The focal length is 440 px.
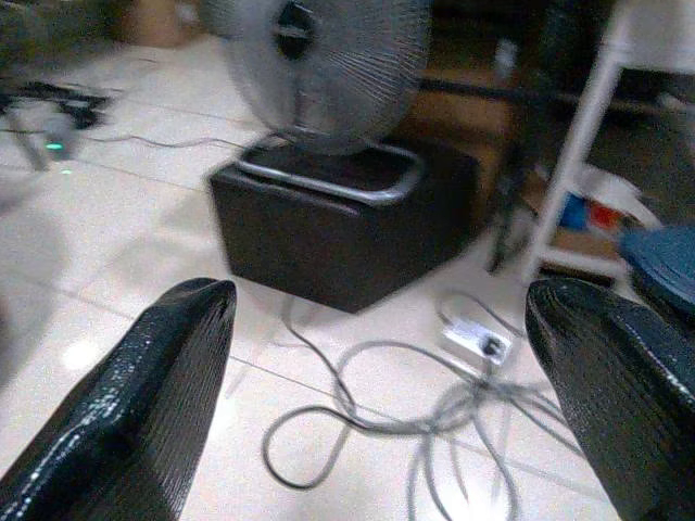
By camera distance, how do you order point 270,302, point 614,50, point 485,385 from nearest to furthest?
point 614,50 → point 485,385 → point 270,302

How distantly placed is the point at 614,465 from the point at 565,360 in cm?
1.9

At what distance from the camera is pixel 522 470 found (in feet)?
2.735

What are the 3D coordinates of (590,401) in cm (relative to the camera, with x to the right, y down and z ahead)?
(4.5, 2.6, 8.0)

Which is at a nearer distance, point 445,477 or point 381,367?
point 445,477

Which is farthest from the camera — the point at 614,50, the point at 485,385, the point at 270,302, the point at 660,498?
the point at 270,302

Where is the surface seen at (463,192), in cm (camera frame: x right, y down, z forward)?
(29.6, -16.1, 110.2)

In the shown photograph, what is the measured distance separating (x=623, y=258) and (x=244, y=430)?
813 mm

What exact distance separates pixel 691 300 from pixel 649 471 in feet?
2.811

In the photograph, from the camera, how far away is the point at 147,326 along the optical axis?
72 mm

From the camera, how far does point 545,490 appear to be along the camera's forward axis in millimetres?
809

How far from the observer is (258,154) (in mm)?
1052

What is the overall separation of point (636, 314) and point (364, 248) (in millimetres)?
891

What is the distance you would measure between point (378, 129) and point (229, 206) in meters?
0.414

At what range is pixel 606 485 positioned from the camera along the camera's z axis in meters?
0.078

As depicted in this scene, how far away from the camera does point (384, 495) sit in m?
0.801

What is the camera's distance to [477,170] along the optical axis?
3.613 feet

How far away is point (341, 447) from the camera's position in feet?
2.834

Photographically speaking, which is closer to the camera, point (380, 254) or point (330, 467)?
point (330, 467)

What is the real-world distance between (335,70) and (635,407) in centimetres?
81.1

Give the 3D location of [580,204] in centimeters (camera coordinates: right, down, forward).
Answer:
(59.5, -13.3, 110.8)

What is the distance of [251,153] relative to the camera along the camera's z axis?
1052 mm

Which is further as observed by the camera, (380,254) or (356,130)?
(380,254)
